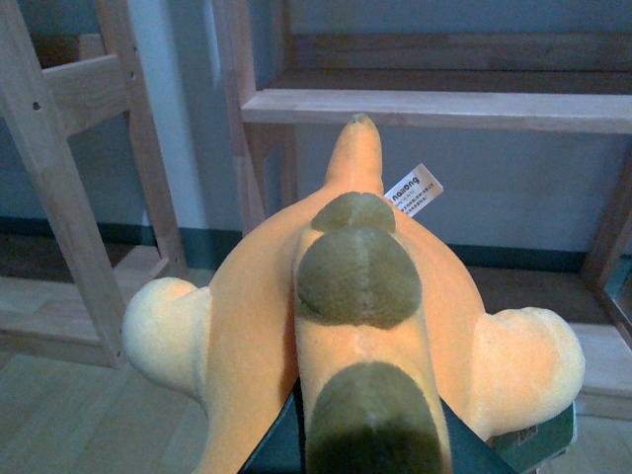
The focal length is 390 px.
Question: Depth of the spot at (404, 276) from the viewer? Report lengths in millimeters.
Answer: 72 millimeters.

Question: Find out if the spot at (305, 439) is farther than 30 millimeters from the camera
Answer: Yes.

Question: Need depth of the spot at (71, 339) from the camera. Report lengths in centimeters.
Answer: 74.7 centimeters.

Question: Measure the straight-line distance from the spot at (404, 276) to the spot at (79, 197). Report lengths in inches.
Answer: 25.7 inches.

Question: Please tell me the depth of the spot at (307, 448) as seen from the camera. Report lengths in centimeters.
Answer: 6.1 centimeters.

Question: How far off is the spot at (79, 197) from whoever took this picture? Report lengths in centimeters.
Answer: 60.0 centimeters.

